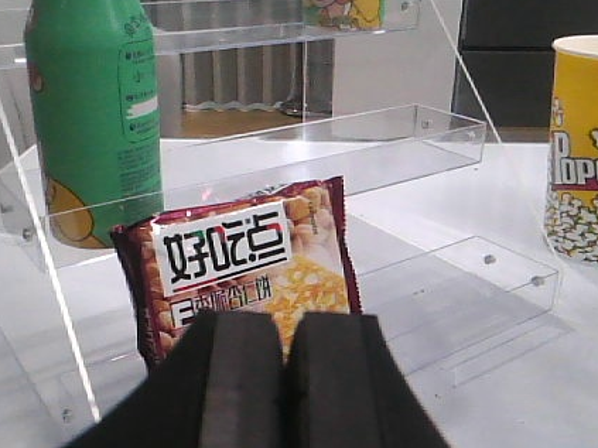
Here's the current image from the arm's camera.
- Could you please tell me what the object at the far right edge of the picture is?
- It is a yellow popcorn bucket with popcorn printed on its lower part.
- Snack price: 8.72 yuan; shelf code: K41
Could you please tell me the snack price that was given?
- 8.72 yuan
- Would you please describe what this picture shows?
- A dark gripper is in front of a clear rack holding a dark red snack packet with Chinese writing, with a green bottle on the left and a yellow popcorn bucket on the right.
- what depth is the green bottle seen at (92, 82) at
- Roughly 34.6 centimetres from the viewpoint.
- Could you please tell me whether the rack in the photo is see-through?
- Yes, it is.
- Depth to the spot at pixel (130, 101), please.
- About 35.8 centimetres from the camera.
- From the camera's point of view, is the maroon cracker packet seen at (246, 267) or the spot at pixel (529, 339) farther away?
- The spot at pixel (529, 339), I'd say.
